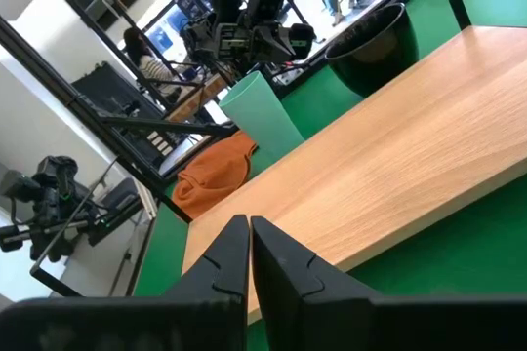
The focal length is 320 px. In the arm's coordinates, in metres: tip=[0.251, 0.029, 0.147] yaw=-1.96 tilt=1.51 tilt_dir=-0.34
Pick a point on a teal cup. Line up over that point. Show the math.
Teal cup: at (252, 106)
Going straight down, the gripper lands: below the image
Gap right in the image ≈ -0.002 m
Gap up in the image ≈ 0.330 m
Image right, in the arm's axes = (cos(yaw), sin(yaw)) = (cos(-1.96), sin(-1.96)) = (-0.379, -0.925)
Image up, in the arm's axes = (-sin(yaw), cos(yaw)) = (0.925, -0.379)
Move = gap right · image right + gap up · image up = -0.002 · (-0.379, -0.925) + 0.330 · (0.925, -0.379) = (0.306, -0.123) m
Goal = tip + move = (0.251, 0.029) + (0.306, -0.123) = (0.557, -0.094) m
Distance to move = √(0.306² + (-0.123)²) = 0.330 m
Lined up before moving (within 0.02 m)? 0.330 ≥ 0.02, so no
